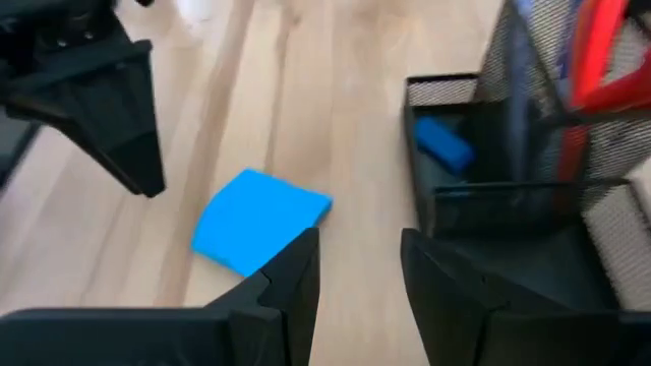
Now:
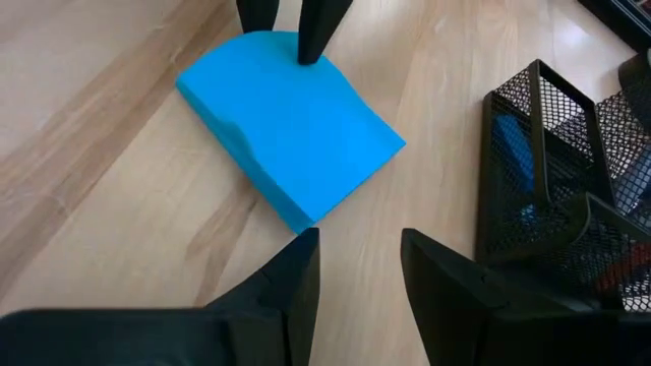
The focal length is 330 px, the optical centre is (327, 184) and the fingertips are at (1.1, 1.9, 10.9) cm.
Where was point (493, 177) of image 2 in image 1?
[423, 166]
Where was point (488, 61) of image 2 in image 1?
[402, 75]
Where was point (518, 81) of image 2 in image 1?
[414, 92]
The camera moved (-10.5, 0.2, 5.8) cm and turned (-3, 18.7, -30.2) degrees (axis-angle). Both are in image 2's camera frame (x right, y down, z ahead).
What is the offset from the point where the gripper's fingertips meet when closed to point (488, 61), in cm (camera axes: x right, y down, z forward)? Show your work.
Same point in image 1: (402, 75)
Lens distortion: small
Without the rotation = (402, 75) rotated by (3, -18.7, 30.2) degrees = (346, 86)
Parallax in x = 346 - 488 = -142 px
Pixels from centre = 346 - 327 = 19 px
Depth = (focal length * move right - pixels from centre * move ahead) / parallax = (330 * (-10.5) - 19 * 5.8) / (-142) = (-3465 - 110.2) / (-142) = -3575.2 / (-142) = 25.2 cm
Right of the camera ~ 12.4 cm
Down from the camera ~ -9.4 cm
Offset = (right, down, depth) - fingertips = (12.4, -9.4, 25.2) - (1.1, 1.9, 10.9) = (11.3, -11.3, 14.3) cm
Would closing now pinch that exact spot? no
